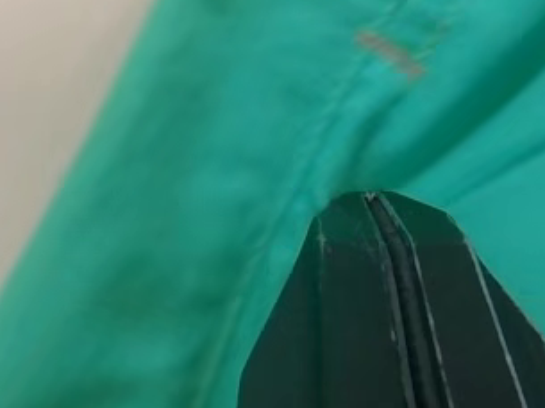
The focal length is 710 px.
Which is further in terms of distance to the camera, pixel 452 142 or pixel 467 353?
pixel 452 142

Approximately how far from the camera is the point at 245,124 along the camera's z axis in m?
0.092

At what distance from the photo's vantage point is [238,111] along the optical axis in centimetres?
9.2

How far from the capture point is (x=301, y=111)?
0.093 meters

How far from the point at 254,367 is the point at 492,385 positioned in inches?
0.84

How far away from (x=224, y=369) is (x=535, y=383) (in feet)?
0.127

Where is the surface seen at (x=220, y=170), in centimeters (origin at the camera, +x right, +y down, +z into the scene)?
(-0.7, -0.4, 9.0)

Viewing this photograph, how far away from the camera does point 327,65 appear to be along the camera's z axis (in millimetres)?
94

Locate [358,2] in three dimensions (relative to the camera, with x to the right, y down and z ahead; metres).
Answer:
(0.011, -0.027, 0.093)

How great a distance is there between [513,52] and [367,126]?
2.2cm

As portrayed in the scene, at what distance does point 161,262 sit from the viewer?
8.6 cm

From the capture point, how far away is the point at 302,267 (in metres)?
0.075

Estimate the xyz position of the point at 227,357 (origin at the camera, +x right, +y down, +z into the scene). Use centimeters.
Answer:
(-0.6, 1.9, 8.9)

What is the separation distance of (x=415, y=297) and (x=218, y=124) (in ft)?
0.120

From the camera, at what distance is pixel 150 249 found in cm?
8.6

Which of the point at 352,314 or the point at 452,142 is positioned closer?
the point at 352,314

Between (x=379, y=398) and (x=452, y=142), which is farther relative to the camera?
(x=452, y=142)

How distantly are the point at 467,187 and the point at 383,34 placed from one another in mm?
26

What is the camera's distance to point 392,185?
0.100 metres

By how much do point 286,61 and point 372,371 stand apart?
46mm

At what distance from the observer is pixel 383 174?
0.099m
